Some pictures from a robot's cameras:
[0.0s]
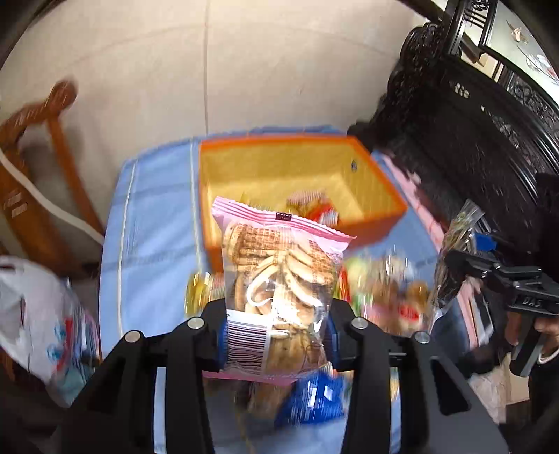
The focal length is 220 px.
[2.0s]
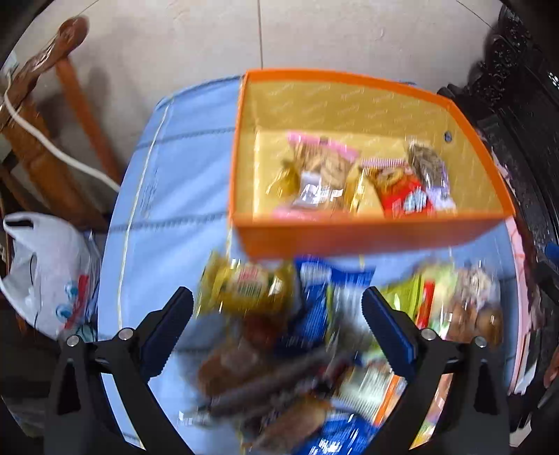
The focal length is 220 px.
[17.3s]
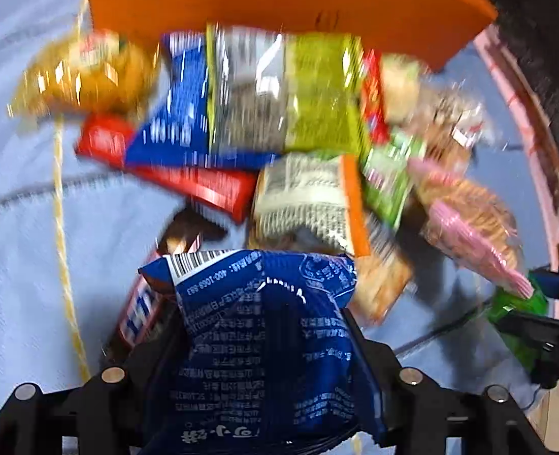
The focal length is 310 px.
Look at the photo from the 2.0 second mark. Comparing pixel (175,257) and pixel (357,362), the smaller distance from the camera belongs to pixel (357,362).
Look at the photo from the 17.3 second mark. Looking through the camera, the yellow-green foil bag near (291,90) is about seventeen centimetres away.
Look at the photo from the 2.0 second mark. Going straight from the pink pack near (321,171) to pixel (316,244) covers nine centimetres.
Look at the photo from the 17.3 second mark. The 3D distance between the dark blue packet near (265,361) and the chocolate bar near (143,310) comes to nine centimetres.
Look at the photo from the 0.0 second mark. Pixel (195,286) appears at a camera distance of twenty-eight centimetres.
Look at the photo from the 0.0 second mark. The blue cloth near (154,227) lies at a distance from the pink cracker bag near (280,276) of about thirty-six centimetres.
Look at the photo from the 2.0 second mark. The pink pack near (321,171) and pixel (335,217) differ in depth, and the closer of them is pixel (335,217).
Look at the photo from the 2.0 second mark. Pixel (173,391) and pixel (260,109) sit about forty centimetres from each other.
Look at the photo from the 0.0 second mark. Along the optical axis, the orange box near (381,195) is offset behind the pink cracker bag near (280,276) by thirty-one centimetres.
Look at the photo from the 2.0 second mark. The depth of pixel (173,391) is eighteen centimetres.
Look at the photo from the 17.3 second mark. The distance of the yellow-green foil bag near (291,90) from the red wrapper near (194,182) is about eight centimetres.
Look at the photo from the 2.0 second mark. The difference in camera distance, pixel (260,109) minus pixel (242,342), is eight centimetres.
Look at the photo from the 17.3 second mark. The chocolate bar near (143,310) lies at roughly fifteen centimetres from the camera.
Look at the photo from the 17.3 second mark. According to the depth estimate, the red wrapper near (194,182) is eighteen centimetres from the camera.
